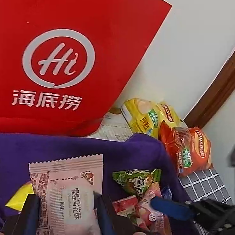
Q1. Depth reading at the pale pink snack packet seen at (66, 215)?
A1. 10.3 cm

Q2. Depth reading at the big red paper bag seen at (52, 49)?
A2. 19.9 cm

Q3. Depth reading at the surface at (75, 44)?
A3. 20.6 cm

